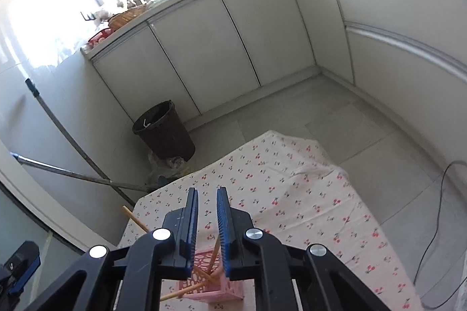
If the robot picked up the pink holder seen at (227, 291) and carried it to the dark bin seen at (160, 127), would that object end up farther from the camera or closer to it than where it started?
farther
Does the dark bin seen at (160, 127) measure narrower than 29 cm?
yes
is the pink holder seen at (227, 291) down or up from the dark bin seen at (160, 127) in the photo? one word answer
down
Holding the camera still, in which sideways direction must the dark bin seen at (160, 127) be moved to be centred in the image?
right
